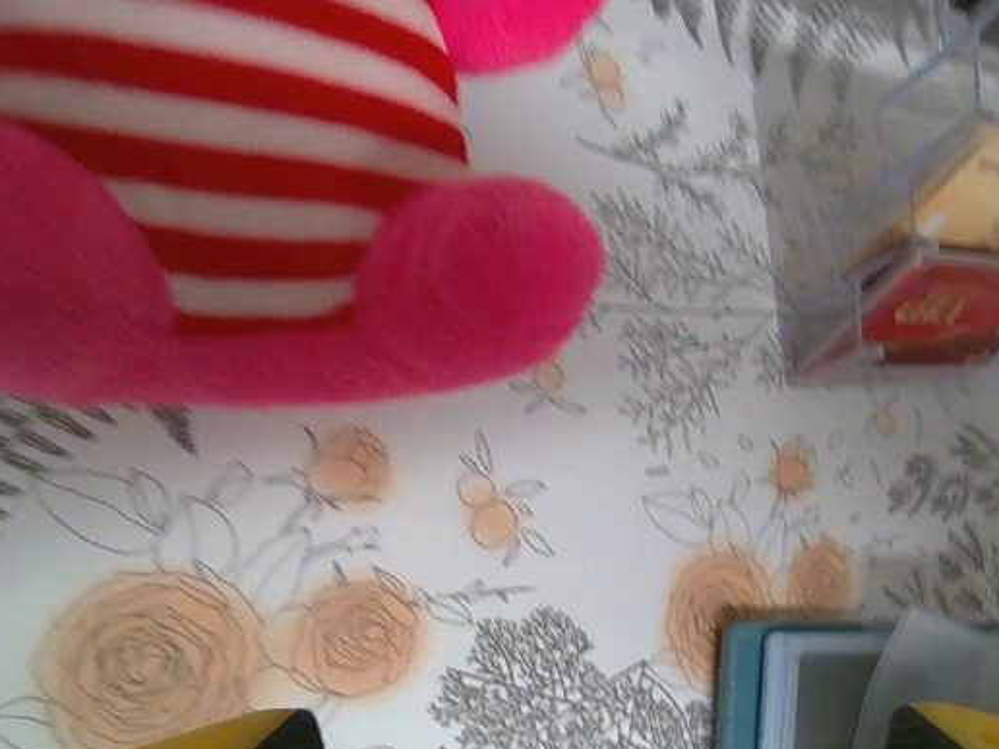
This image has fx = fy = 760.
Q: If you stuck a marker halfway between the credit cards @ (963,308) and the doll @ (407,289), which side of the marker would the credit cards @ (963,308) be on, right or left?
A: right
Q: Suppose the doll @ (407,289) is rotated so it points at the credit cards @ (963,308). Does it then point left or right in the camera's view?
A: right
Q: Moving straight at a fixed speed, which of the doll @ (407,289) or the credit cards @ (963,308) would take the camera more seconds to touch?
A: the credit cards
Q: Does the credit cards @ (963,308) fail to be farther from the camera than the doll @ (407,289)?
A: no
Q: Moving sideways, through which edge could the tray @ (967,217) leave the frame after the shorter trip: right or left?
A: right
